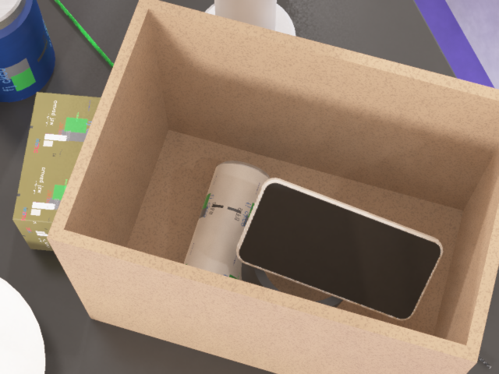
Looking through the camera, the phone seen at x=338, y=249 is about 84cm away.
The depth of point x=253, y=269 is 85cm.
Relative to the camera, point x=2, y=220 sits at a depth of 96cm.
The distance of point x=253, y=269 from the phone seen at x=338, y=249 is about 7cm.
The distance between the camera and point x=24, y=317 comes out to 90cm.
The distance from the camera to point x=199, y=82 is 88cm.
From the look of it, point x=208, y=45 is 82cm from the camera.
